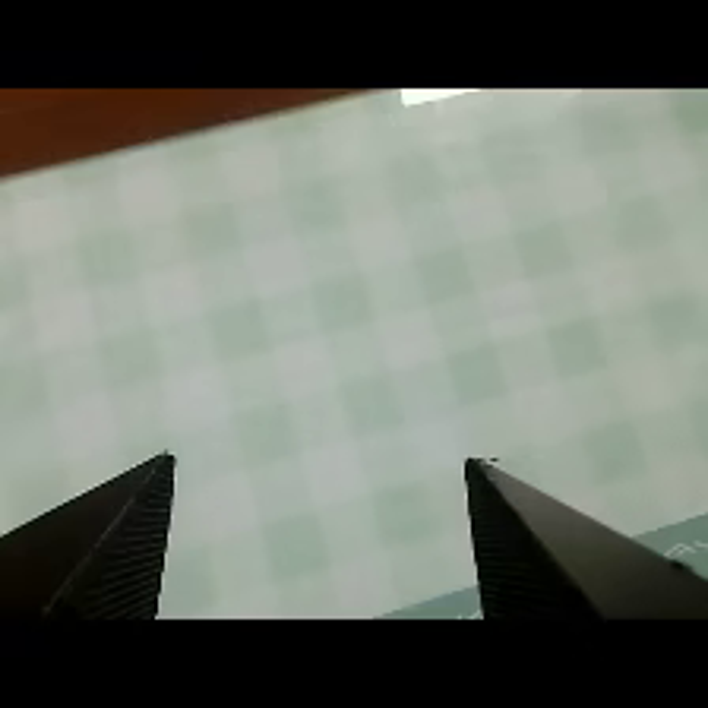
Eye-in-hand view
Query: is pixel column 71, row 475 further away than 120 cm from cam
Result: No
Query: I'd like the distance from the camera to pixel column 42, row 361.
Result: Pixel column 42, row 361 appears at a camera distance of 53.4 cm.
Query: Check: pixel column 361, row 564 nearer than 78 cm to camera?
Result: Yes
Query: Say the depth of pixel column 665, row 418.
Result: In this image, the depth of pixel column 665, row 418 is roughly 54.4 cm.
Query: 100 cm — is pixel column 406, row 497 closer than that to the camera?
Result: Yes
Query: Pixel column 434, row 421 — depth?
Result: The camera is separated from pixel column 434, row 421 by 53.6 cm.
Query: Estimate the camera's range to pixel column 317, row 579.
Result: The camera sees pixel column 317, row 579 at a depth of 50.8 cm.
